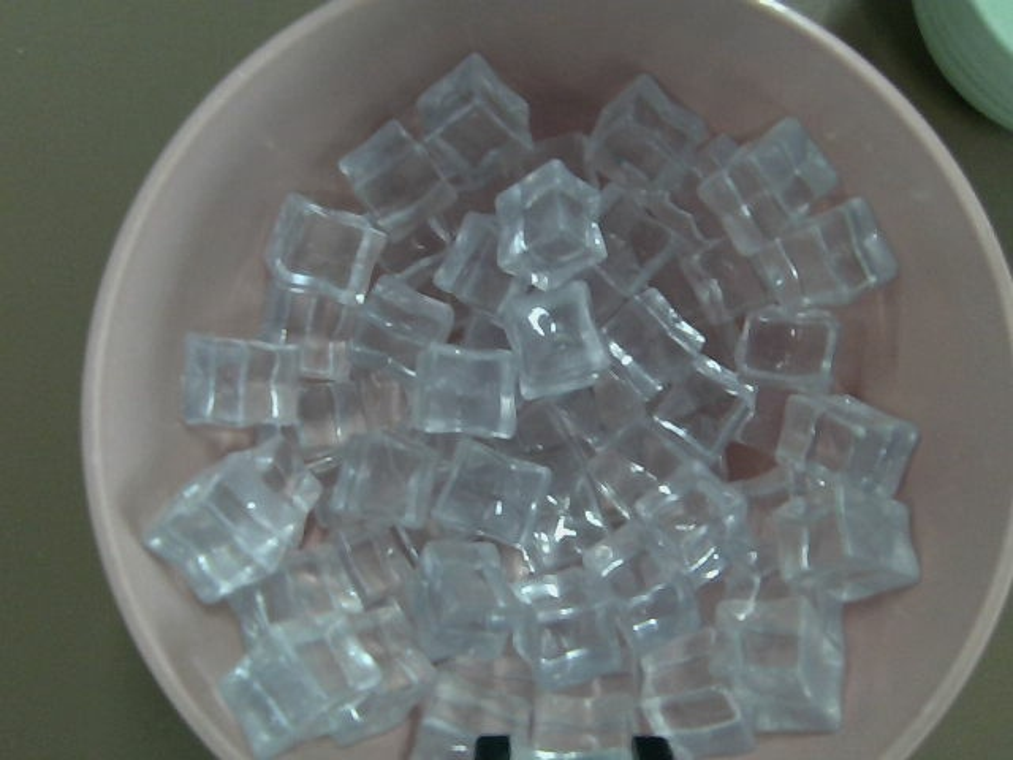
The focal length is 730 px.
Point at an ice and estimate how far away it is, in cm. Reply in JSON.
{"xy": [322, 252], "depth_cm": 19.7}
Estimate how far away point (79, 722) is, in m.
0.24
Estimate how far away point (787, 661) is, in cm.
17.3
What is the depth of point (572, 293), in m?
0.20
